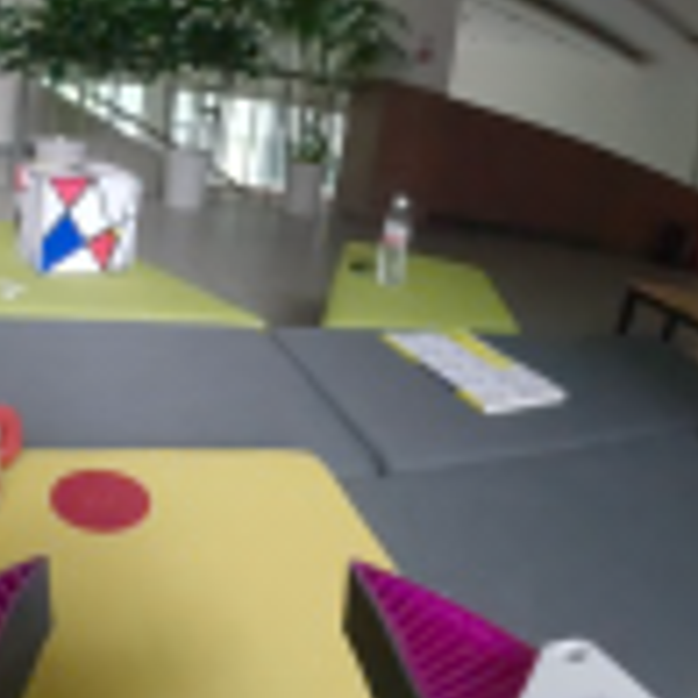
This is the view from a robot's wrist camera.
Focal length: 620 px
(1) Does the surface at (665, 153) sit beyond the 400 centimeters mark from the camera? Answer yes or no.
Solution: Yes
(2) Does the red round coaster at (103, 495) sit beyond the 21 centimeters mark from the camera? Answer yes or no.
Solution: Yes
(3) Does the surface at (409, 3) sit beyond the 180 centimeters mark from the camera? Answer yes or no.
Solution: Yes
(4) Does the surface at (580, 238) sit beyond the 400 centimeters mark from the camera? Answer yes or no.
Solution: Yes
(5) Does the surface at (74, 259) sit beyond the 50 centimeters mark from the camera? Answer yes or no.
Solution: Yes
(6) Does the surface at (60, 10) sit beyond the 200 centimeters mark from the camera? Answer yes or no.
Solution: Yes
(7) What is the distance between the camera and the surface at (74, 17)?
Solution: About 323 centimeters
